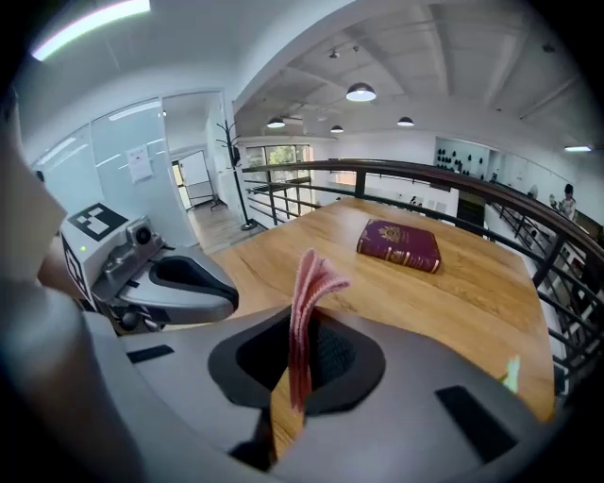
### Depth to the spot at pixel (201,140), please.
2.88 m

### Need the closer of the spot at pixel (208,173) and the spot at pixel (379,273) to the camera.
the spot at pixel (379,273)

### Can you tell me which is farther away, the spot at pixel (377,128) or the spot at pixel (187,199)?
the spot at pixel (377,128)

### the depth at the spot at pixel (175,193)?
1.60 m

